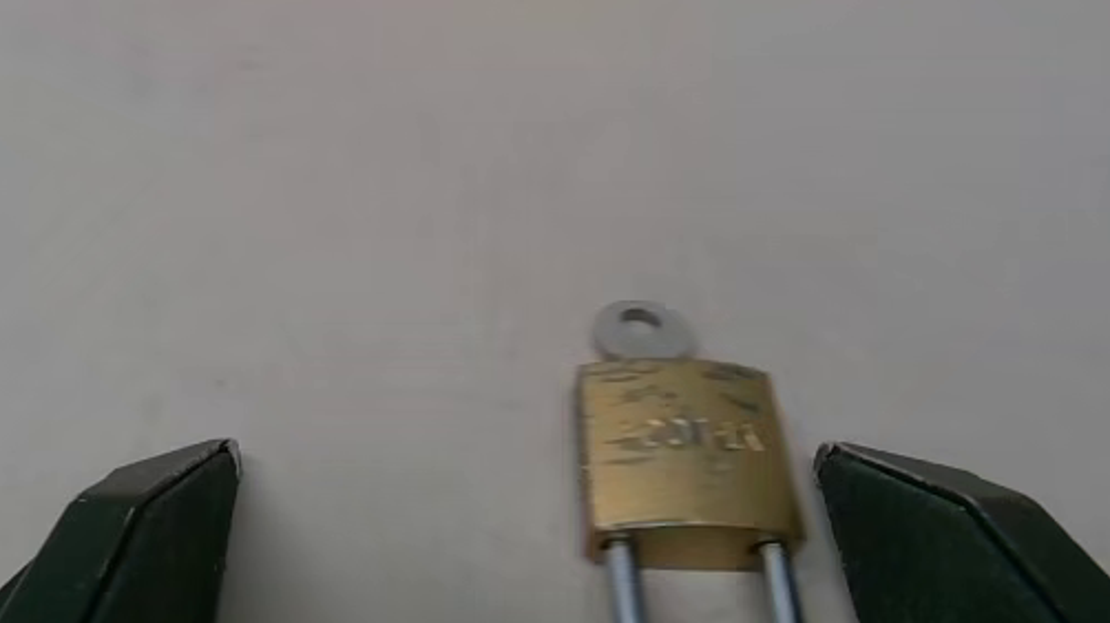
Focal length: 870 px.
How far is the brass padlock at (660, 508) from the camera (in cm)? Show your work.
True size ≈ 2.4 cm
Endpoints: (586, 514), (794, 500)
Apparent size = √((794 − 586)² + (514 − 500)²) = 208 px
Distance from the camera = focal length × true size ÷ apparent size = 870 × 2.4 ÷ 208 = 10.0 cm
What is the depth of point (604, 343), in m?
0.121
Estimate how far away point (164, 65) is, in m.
0.157
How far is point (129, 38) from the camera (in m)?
0.162
